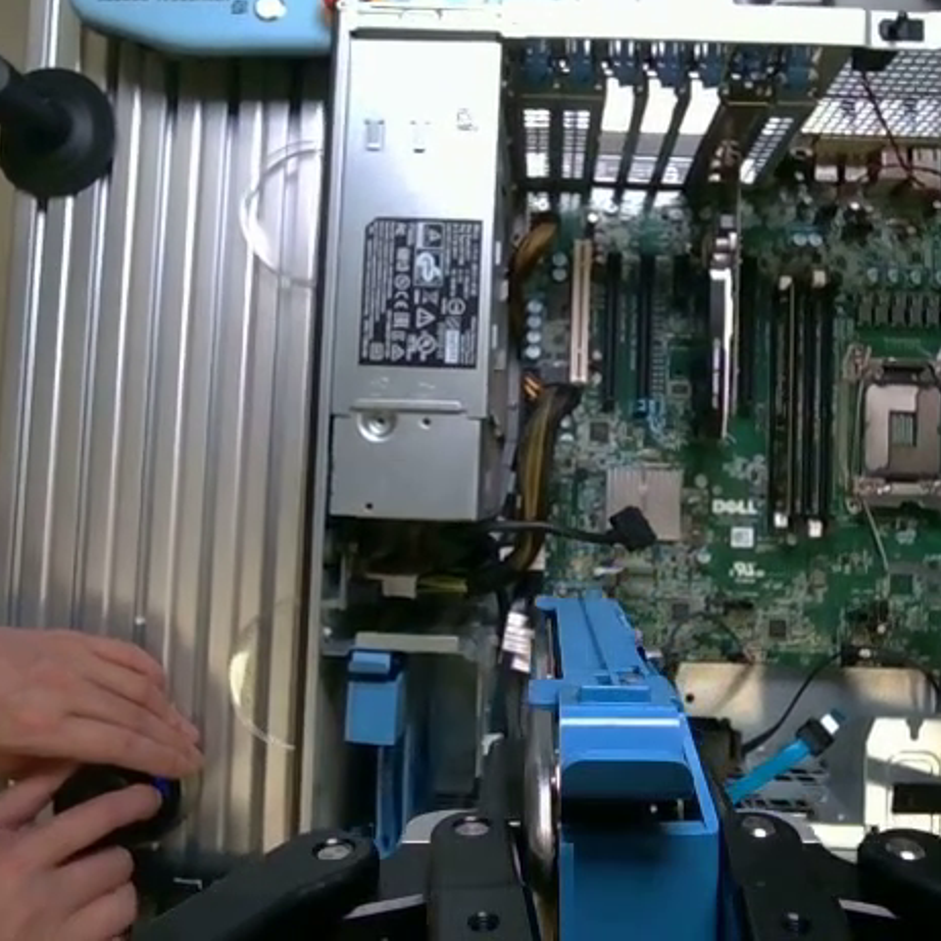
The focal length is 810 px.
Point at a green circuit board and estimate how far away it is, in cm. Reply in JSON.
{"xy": [837, 466], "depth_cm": 48.5}
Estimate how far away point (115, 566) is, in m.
0.512
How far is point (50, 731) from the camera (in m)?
0.427
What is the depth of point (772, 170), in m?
0.469
